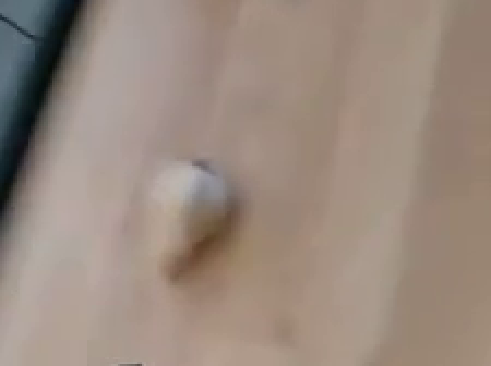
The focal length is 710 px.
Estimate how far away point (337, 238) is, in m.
0.340
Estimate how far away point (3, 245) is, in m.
0.481
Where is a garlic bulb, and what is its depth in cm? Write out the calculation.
Pixel: (193, 192)
Opposite edges: (151, 241), (217, 175)
Span in the image = sqrt((217 - 151)^2 + (241 - 175)^2) = 93 px
Actual span: about 5.0 cm
Depth = focal length * actual span / span in the image = 710 * 5.0 / 93 = 38.2 cm
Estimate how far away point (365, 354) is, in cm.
31.1
